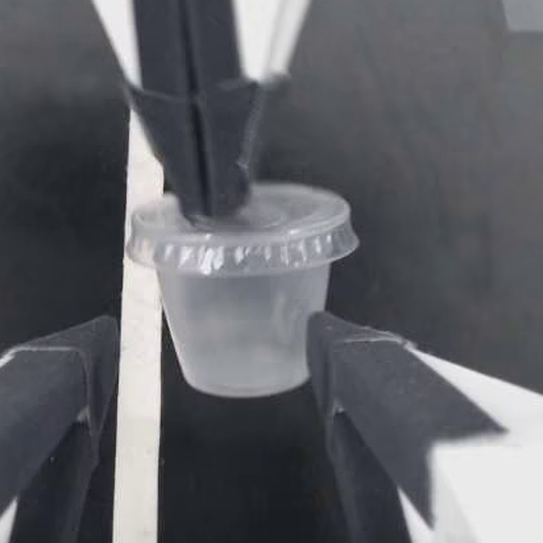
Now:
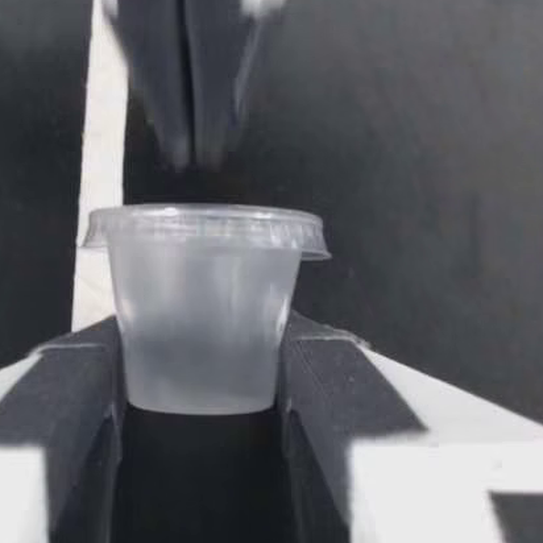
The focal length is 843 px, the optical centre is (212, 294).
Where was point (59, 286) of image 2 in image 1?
[109, 301]
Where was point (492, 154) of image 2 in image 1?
[496, 177]
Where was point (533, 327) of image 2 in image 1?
[542, 329]
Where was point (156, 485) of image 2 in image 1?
[202, 477]
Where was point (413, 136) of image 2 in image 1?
[423, 162]
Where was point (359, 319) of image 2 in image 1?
[382, 325]
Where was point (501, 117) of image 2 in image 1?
[503, 144]
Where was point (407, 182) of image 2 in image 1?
[421, 203]
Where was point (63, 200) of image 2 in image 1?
[110, 226]
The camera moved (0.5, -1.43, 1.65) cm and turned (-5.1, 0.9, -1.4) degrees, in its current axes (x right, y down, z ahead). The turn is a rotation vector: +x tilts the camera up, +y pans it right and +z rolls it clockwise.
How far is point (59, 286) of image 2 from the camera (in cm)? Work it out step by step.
Match in image 1: (109, 301)
Lens distortion: small
Without the rotation = (109, 301) rotated by (5.1, -0.9, 1.4) degrees = (96, 223)
Shift in y = 223 − 286 = -63 px
Pixels from centre = 223 − 294 = -71 px
Depth = (focal length × move down − pixels from centre × move ahead) ÷ shift = (843 × (-1.43) − (-71) × 1.65) ÷ (-63) = (-1205.49 − (-117.15)) ÷ (-63) = -1088.34 ÷ (-63) = 17.3 cm
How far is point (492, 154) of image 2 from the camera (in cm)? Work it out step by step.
Match in image 1: (496, 177)
Lens distortion: small
Without the rotation = (496, 177) rotated by (5.1, -0.9, 1.4) degrees = (489, 107)
Shift in y = 107 − 154 = -47 px
Pixels from centre = 107 − 294 = -187 px
Depth = (focal length × move down − pixels from centre × move ahead) ÷ shift = (843 × (-1.43) − (-187) × 1.65) ÷ (-47) = (-1205.49 − (-308.55)) ÷ (-47) = -896.94 ÷ (-47) = 19.1 cm
